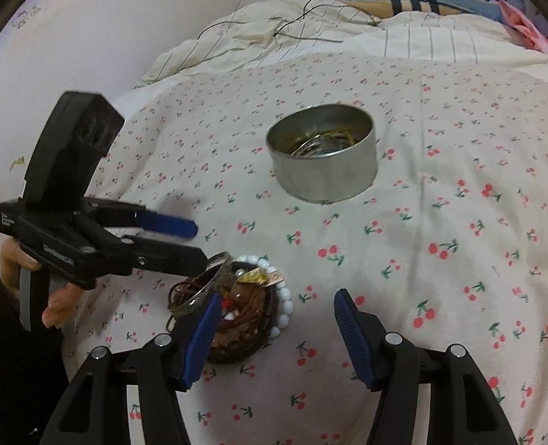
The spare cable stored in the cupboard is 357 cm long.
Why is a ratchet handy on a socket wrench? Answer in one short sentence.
It lets you keep turning a bolt without lifting the wrench off after each swing.
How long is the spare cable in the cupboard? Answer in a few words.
357 cm long.
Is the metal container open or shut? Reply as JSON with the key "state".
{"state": "open"}
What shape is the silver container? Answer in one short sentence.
It is a short, round cylinder.
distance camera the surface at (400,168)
Approximately 181 millimetres.
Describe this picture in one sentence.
A black gripper reaches towards a bundle of bracelets and bangles on a floral-patterned cloth, with a metal container behind it and a hand at the left.
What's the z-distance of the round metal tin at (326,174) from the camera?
Approximately 171 millimetres.
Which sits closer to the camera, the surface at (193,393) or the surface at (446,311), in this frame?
The surface at (446,311).
